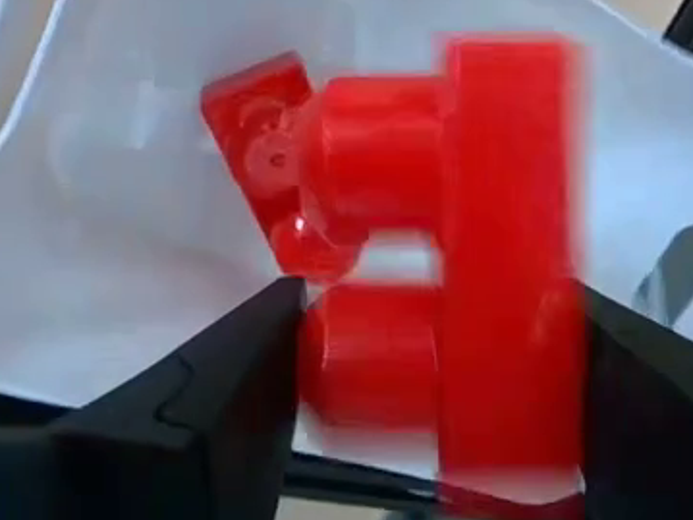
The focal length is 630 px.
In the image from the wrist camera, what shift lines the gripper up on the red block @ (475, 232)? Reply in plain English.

Depth aside, aligning with the red block @ (475, 232) needs a move of 0.4 cm to the right and 2.3 cm up.

